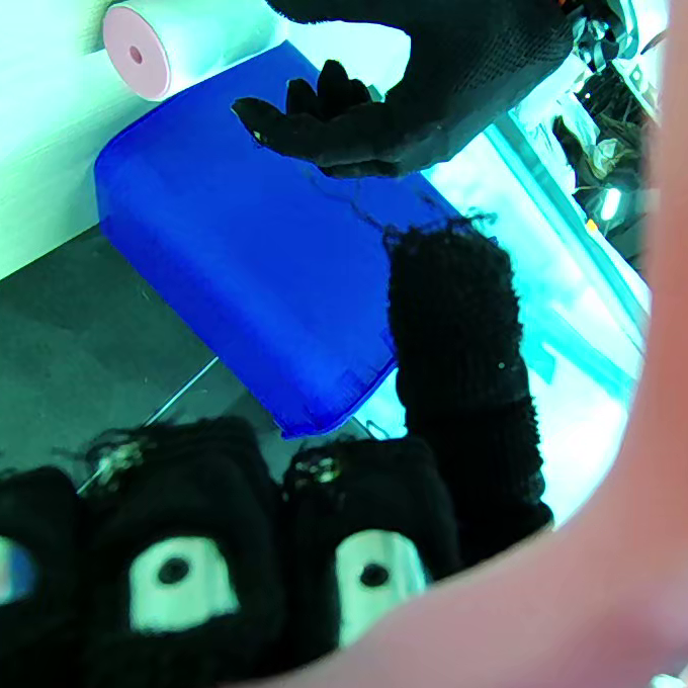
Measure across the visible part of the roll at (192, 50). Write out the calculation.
Real size ≈ 8.5 cm
Endpoints: (106, 50), (264, 50)
Size in pixels = 264 − 106 = 158 px
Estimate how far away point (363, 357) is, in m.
0.410
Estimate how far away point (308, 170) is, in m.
0.421
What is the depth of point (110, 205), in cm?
40.9
